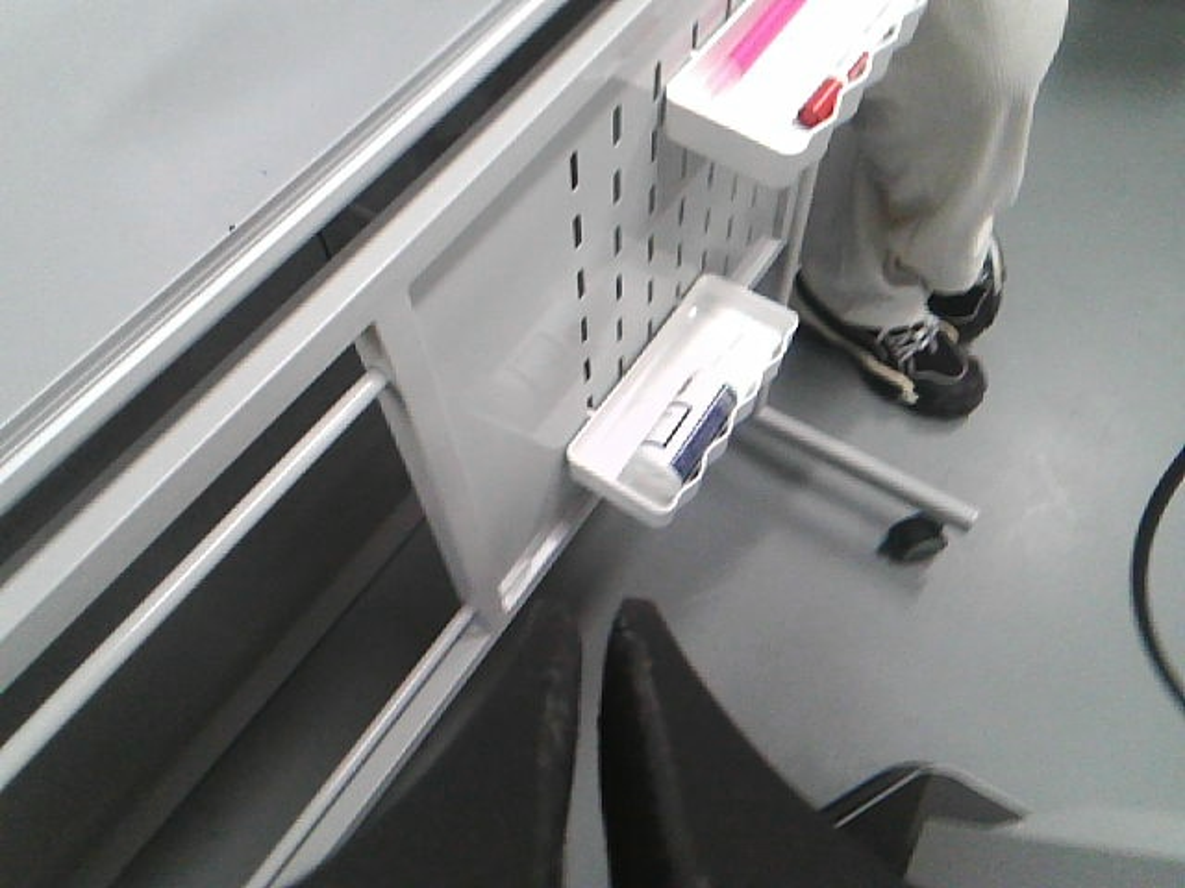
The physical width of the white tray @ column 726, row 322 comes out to 8.9 cm.
